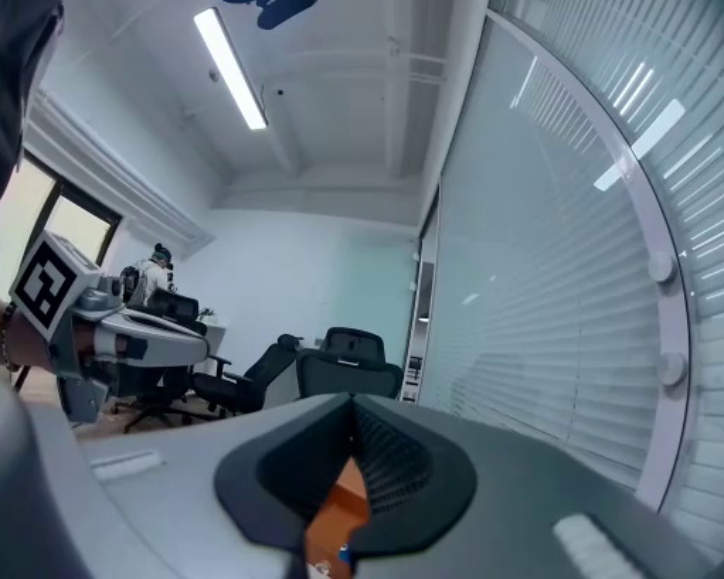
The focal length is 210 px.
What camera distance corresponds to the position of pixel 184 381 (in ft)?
4.025

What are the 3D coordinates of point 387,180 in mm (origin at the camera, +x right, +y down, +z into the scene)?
(345, -1448, 2647)

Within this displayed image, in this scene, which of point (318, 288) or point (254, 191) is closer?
point (318, 288)

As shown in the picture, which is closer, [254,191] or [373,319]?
[373,319]

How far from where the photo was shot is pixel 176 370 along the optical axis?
1.167 meters

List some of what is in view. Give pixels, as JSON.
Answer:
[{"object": "orange box", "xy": [333, 514]}]

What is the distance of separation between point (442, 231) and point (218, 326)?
241.8 cm

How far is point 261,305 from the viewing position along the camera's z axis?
2232 mm

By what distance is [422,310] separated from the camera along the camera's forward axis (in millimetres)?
2051

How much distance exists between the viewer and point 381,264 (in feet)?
7.302

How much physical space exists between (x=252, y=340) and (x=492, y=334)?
2.286 metres

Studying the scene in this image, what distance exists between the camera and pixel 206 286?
2376 millimetres

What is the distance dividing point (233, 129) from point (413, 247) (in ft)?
9.142

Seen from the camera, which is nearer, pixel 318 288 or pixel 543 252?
pixel 543 252

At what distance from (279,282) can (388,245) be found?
1.273 meters

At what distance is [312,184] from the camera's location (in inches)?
107.26

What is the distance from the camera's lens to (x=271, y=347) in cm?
203.5

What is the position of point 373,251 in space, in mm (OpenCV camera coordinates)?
(123, -413, 2272)
